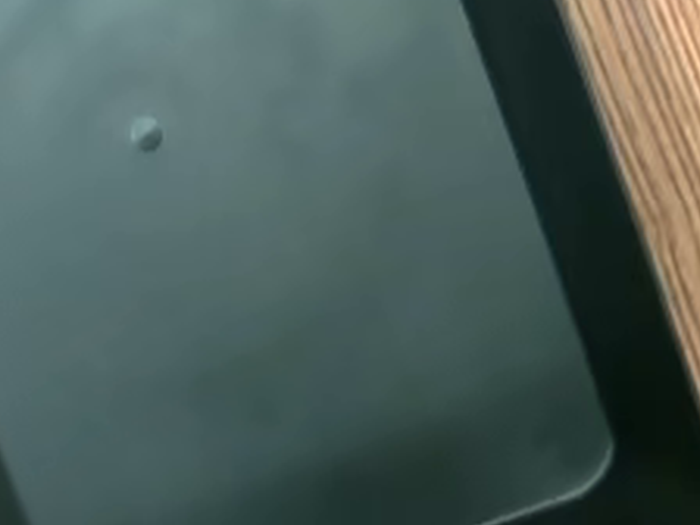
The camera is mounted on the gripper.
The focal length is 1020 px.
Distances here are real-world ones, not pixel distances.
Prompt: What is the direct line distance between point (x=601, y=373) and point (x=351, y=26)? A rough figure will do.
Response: 107 mm

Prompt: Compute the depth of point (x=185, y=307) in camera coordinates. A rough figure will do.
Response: 257 mm

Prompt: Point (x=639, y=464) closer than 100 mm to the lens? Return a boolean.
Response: false

